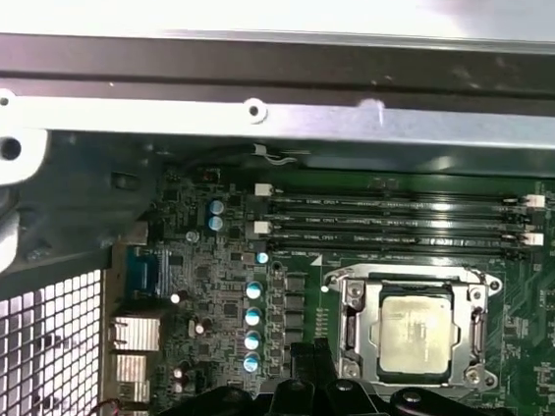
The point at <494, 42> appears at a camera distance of 247 mm.
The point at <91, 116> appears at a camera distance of 78 mm.
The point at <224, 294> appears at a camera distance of 226 mm.
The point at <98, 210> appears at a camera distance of 137 mm.
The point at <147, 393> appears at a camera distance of 213 mm.
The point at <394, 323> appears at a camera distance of 215 mm.
